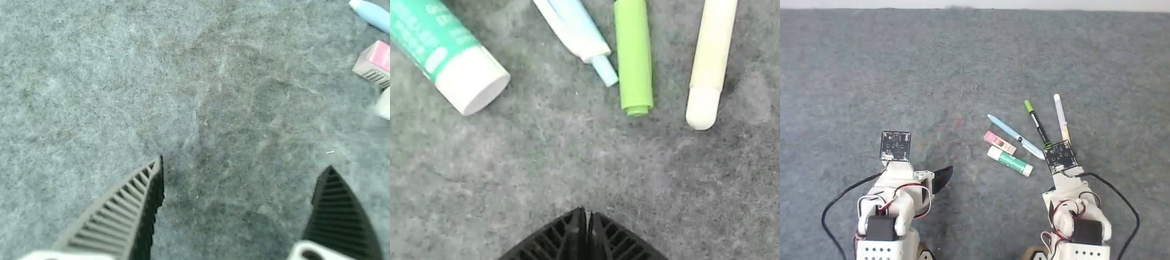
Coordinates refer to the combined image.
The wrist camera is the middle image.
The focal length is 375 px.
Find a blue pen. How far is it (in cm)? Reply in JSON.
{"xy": [561, 12], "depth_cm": 13.4}
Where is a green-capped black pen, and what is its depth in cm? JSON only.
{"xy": [633, 46], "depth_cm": 13.1}
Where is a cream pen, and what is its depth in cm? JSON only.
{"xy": [716, 37], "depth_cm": 14.2}
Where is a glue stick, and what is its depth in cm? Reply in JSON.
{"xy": [425, 37], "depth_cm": 11.3}
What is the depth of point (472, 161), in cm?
12.9
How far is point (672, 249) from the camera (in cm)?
14.0
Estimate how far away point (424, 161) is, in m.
0.127
